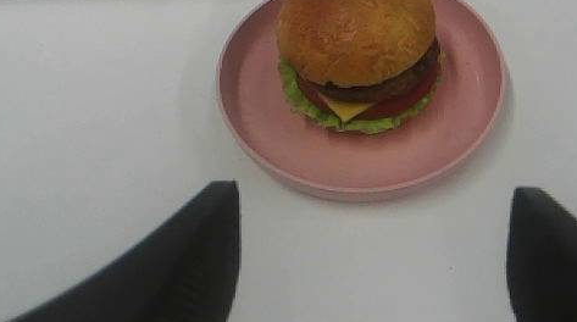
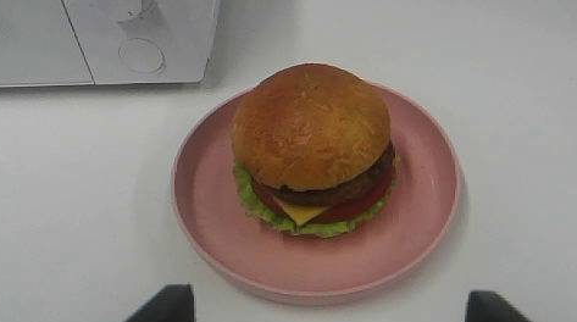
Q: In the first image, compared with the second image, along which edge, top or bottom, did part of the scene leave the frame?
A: top
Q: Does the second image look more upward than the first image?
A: yes
